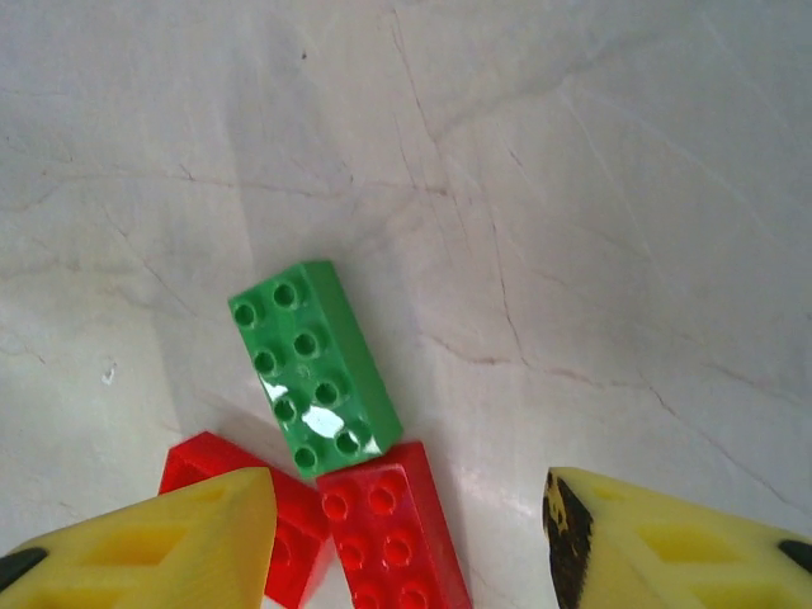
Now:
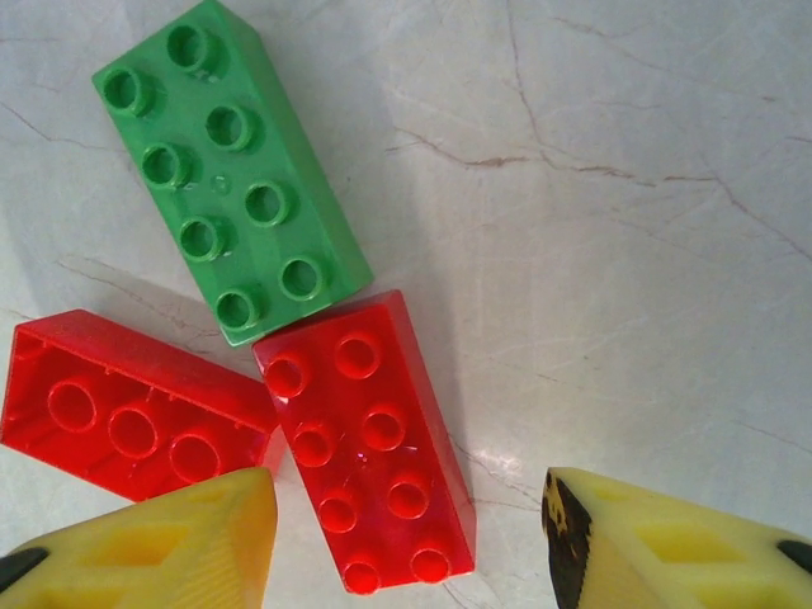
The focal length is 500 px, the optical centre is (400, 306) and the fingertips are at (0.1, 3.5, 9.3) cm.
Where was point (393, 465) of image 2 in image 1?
[404, 576]
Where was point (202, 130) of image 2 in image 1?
[291, 344]
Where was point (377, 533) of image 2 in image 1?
out of view
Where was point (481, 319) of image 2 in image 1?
[479, 468]
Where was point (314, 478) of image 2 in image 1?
[352, 577]
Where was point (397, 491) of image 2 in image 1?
[407, 594]
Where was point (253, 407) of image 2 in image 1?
[313, 520]
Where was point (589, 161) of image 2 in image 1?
[556, 366]
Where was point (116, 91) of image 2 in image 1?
[241, 315]
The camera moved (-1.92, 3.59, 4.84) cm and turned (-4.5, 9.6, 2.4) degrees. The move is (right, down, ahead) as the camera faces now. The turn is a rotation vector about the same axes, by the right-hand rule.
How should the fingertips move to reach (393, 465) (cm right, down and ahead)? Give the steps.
In image 1: (404, 576)
Lens distortion: small
Corrected for the turn = (404, 576) rotated by (4.5, -9.6, -2.4) degrees = (331, 531)
Disparity in y = 531 - 465 = 66 px
Pixels from centre = 531 - 306 = 225 px
Depth = (focal length · move down - pixels from centre · move ahead) / disparity = (500 · 3.59 - 225 · 4.84) / 66 = (1795 - 1089) / 66 = 706 / 66 = 10.7 cm
Right of the camera = (x - centre x) · depth / focal length = (393 - 400) · 10.7 / 500 = -0.1 cm
Down from the camera = (y - centre y) · depth / focal length = (465 - 306) · 10.7 / 500 = 3.4 cm
Offset = (right, down, depth) - fingertips = (-0.1, 3.4, 10.7) - (0.1, 3.5, 9.3) = (-0.2, -0.1, 1.4) cm
Between the fingers? maybe
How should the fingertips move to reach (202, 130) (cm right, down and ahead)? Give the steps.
In image 1: (291, 344)
Lens distortion: small
Corrected for the turn = (291, 344) rotated by (4.5, -9.6, -2.4) degrees = (201, 312)
Disparity in y = 312 - 130 = 182 px
Pixels from centre = 312 - 306 = 6 px
Depth = (focal length · move down - pixels from centre · move ahead) / disparity = (500 · 3.59 - 6 · 4.84) / 182 = (1795 - 29.04) / 182 = 1765.96 / 182 = 9.7 cm
Right of the camera = (x - centre x) · depth / focal length = (202 - 400) · 9.7 / 500 = -3.8 cm
Down from the camera = (y - centre y) · depth / focal length = (130 - 306) · 9.7 / 500 = -3.4 cm
Offset = (right, down, depth) - fingertips = (-3.8, -3.4, 9.7) - (0.1, 3.5, 9.3) = (-3.9, -6.9, 0.4) cm
Between the fingers? no
